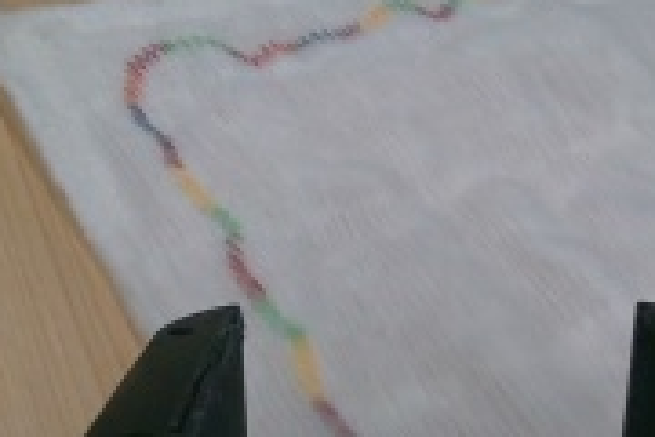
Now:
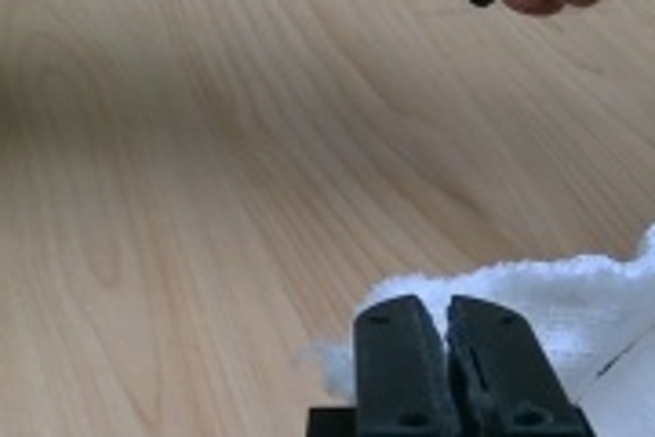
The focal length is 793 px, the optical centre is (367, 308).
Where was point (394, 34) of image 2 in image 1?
out of view
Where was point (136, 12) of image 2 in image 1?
out of view
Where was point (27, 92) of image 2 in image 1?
out of view
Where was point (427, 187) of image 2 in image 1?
out of view
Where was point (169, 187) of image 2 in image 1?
out of view
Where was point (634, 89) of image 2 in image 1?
out of view
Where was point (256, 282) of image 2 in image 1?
out of view
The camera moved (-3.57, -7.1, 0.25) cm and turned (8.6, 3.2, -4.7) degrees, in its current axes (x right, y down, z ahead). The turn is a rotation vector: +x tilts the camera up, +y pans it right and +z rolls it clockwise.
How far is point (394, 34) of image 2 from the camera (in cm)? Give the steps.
Same point in image 1: out of view, so can't triangulate
Depth by eye ≈ 33.5 cm
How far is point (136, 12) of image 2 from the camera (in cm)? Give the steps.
Same point in image 1: out of view, so can't triangulate
Depth by eye ≈ 30.9 cm
